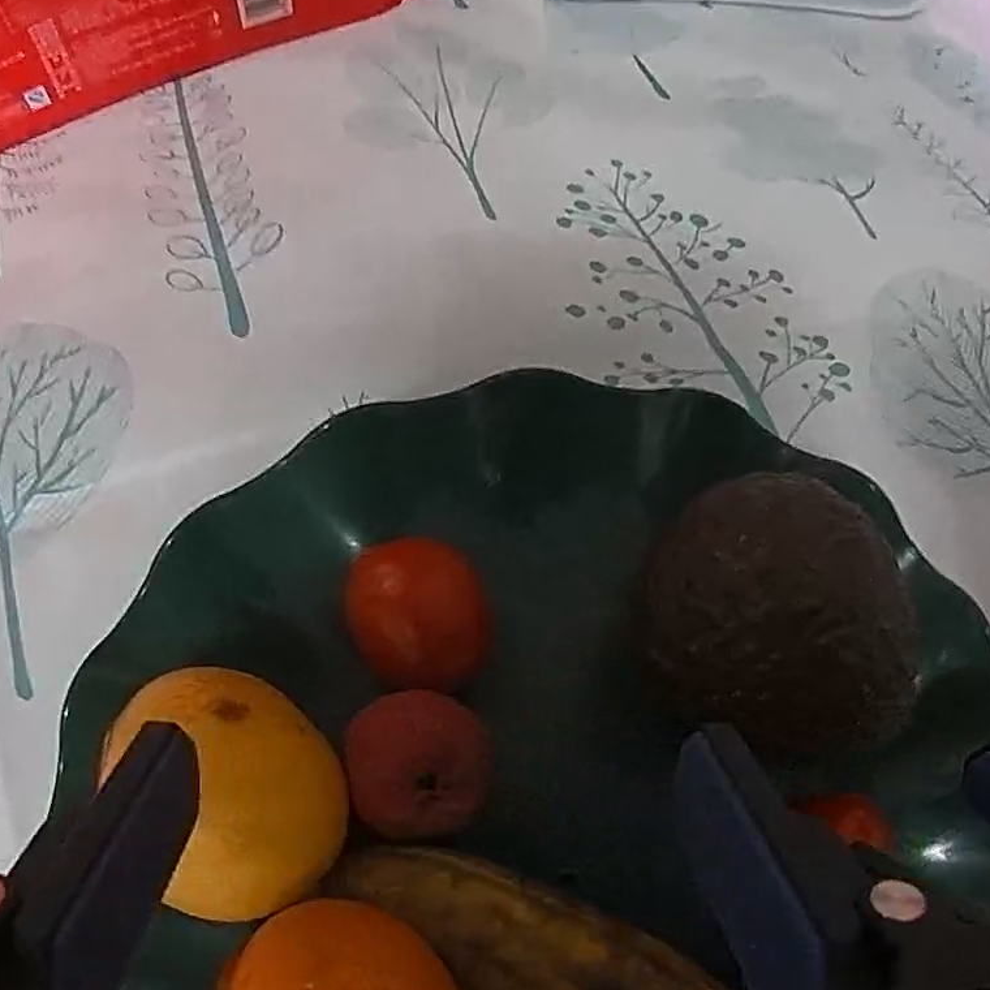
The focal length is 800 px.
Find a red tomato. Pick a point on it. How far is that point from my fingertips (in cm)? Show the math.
Where the fingertips would meet: pixel (426, 738), depth ≈ 13.1 cm
Red tomato: pixel (417, 612), depth ≈ 17.4 cm
Forward = object depth − fingertip depth = 17.4 − 13.1 = 4.3 cm
Right of the fingertips ≈ -0.2 cm
Down from the fingertips ≈ -1.7 cm
Straight-line distance = √(forward² + right² + down²) = √(4.3² + (-0.2)² + (-1.7)²) = 4.6 cm
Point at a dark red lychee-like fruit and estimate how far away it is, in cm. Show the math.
Position in the image: (417, 765)
Edge pixels: (417, 689), (417, 842)
Span in the image = 842 − 689 = 153 px
Actual span ≈ 3.2 cm
Depth = focal length × actual span ÷ span in the image = 800 × 3.2 ÷ 153 = 16.7 cm
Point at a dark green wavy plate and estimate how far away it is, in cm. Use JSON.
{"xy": [564, 456], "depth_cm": 19.9}
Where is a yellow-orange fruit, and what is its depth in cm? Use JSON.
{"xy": [245, 795], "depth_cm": 14.0}
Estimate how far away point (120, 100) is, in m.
0.289
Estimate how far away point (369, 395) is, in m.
0.229
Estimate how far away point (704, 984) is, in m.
0.136
